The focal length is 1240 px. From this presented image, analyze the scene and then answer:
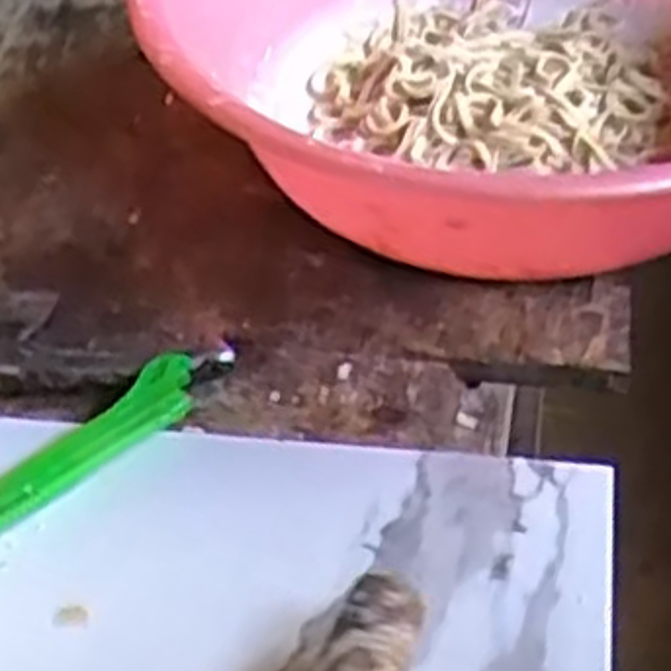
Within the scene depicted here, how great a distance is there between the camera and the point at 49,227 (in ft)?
2.334

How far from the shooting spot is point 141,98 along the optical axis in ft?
2.589

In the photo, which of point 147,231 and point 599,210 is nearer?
point 599,210

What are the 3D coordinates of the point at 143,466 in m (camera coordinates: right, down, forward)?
(-0.085, 0.059, 0.553)

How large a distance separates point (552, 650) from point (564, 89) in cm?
37.1

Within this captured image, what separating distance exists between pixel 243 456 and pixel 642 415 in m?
1.302

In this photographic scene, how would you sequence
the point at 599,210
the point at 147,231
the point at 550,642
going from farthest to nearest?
the point at 147,231 → the point at 599,210 → the point at 550,642

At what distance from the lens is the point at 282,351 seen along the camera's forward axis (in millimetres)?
630

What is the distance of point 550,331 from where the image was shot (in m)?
0.628

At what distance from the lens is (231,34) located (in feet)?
2.434

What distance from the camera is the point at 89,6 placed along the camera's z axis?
887 mm

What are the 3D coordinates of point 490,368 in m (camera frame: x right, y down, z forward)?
(0.078, 0.017, 0.621)

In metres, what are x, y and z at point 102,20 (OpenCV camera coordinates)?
(-0.160, -0.216, 0.874)

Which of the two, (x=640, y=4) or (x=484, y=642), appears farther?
(x=640, y=4)

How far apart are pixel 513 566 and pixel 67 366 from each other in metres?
0.236

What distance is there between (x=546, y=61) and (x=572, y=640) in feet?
1.287

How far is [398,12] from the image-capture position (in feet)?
2.718

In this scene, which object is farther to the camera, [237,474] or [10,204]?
[10,204]

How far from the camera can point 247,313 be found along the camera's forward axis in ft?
2.129

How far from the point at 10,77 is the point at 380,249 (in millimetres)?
317

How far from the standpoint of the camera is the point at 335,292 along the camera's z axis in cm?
66.2

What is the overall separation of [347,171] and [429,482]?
0.142 meters

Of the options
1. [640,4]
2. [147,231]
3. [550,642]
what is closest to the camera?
[550,642]
